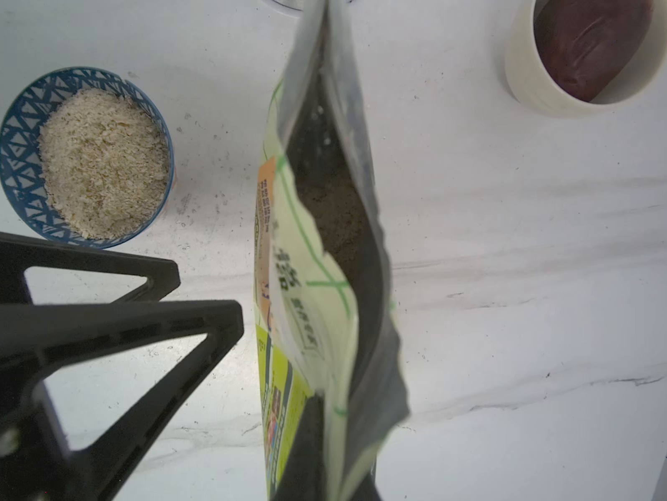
Q1. The gripper must shift which way to line up with the breakfast bowl seen at (19, 143), left or right?
A1. left

Q2. Looking through the wrist camera, do I go up or down to face the breakfast bowl seen at (19, 143) head-on?
A2. up

Q3. how far forward must the claw go to be level with the breakfast bowl seen at (19, 143)
Round it.
A3. 6 in

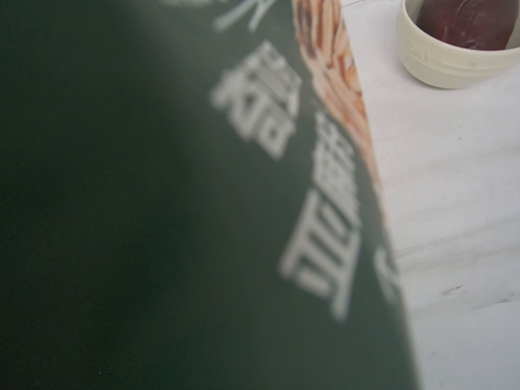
Q4. The gripper must shift which way to line up with the cream bowl seen at (471, 69), left or right?
A4. right

Q5. Looking through the wrist camera, do I go up or down to face the cream bowl seen at (471, 69) head-on?
A5. up

Q6. how far forward must the claw go to be level with the cream bowl seen at (471, 69)
Round it.
A6. 6 in

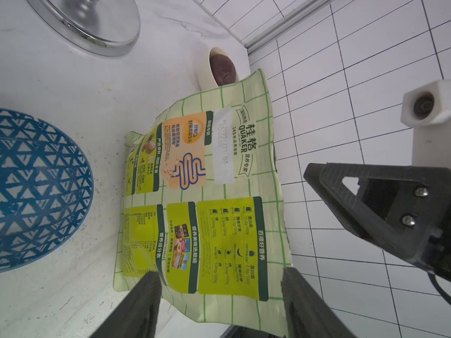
Q7. The gripper must shift which way to line up with the blue-and-white breakfast bowl seen at (0, 190), left or right?
A7. left

Q8. how far forward must the claw go to be level with the blue-and-white breakfast bowl seen at (0, 190)
Round it.
A8. 3 in

